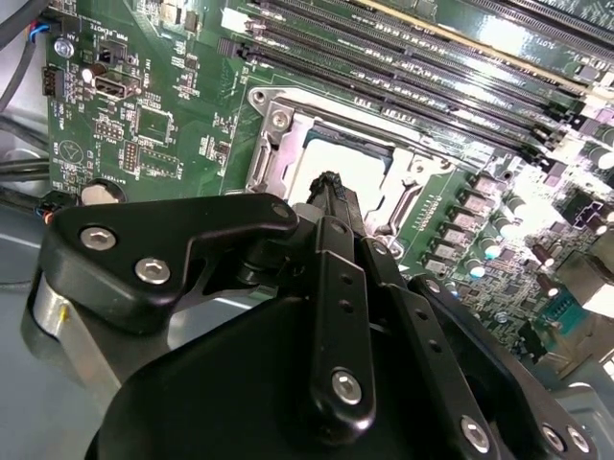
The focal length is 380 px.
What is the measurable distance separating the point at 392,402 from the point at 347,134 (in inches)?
5.11

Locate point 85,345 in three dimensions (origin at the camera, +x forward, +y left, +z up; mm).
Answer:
(70, 41, -22)

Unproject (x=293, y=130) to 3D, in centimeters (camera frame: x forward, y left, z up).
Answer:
(17.5, 0.6, 4.4)

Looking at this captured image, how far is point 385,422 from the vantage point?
0.231ft

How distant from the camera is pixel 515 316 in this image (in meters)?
0.237

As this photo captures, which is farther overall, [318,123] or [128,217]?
[318,123]

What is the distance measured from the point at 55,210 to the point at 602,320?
299mm

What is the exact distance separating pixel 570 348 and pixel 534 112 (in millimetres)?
143

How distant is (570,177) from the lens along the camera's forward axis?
18.8 centimetres

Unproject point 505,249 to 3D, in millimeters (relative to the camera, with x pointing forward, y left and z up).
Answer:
(211, -111, -13)

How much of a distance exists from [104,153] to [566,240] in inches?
9.89

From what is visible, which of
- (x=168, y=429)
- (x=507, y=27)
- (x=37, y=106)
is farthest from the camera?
(x=37, y=106)

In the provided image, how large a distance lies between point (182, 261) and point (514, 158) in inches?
6.69

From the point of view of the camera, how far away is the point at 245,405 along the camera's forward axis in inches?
2.45

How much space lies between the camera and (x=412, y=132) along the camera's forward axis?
17.8 centimetres

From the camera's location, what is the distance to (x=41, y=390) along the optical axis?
0.533 feet

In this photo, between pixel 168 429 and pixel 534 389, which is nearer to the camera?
pixel 168 429

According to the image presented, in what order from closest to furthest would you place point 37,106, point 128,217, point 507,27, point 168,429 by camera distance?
1. point 168,429
2. point 128,217
3. point 507,27
4. point 37,106

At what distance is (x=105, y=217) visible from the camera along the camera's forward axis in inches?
3.16

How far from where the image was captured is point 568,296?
0.219 metres

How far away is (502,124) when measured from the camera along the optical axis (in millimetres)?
173

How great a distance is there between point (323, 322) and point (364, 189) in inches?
4.77
